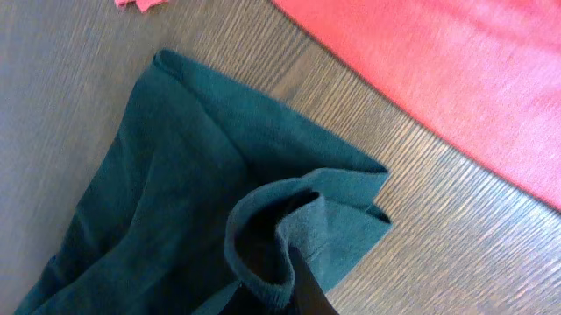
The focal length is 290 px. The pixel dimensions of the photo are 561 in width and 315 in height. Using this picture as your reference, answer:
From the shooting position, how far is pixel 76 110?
261mm

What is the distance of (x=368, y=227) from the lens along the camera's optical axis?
0.597ft

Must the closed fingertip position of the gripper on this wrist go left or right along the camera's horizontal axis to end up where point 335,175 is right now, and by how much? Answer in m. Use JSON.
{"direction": "right", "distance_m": 0.034}

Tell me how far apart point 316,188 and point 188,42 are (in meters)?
0.15

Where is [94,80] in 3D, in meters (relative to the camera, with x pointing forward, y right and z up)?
(0.250, -0.163, 0.068)

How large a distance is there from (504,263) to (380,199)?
78 millimetres

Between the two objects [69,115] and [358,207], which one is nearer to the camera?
[358,207]

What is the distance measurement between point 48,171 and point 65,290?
116 millimetres

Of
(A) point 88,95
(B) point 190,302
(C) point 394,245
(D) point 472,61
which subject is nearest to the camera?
(D) point 472,61

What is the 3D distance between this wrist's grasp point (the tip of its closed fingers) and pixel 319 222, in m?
0.07

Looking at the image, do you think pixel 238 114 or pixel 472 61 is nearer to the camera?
pixel 472 61

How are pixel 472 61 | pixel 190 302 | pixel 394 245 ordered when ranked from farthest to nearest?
pixel 190 302
pixel 394 245
pixel 472 61

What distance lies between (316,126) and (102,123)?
19.5 cm

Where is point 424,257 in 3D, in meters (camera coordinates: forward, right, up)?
(0.180, 0.094, -0.065)

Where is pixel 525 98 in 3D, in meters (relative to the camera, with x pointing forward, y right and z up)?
(0.148, 0.131, 0.031)

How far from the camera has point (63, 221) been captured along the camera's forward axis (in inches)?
11.25

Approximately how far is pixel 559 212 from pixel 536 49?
8.9cm

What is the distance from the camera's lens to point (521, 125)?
5.92 inches

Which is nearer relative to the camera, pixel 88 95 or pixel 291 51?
pixel 291 51

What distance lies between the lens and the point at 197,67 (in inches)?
8.28

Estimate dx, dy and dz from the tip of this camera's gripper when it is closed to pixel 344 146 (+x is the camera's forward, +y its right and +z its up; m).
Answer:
(0.089, 0.043, 0.041)

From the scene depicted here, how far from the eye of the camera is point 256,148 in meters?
0.20

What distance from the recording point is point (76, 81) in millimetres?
257

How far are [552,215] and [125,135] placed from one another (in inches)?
11.60

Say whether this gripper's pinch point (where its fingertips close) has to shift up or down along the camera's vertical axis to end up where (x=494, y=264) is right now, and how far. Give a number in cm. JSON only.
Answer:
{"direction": "down", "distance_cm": 3.0}

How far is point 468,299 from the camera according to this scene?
175 millimetres

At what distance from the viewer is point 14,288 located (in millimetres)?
326
